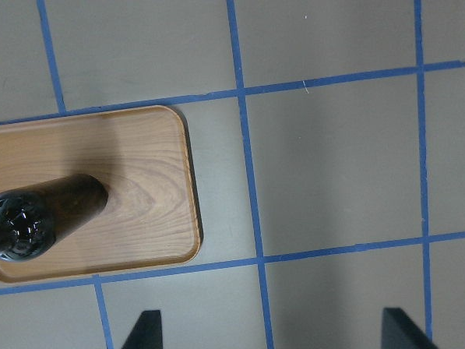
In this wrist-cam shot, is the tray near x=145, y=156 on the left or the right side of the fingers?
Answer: left
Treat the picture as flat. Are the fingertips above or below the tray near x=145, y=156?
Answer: below
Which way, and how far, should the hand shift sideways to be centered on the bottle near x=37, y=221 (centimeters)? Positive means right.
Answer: -20.8
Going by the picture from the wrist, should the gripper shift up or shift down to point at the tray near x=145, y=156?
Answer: up
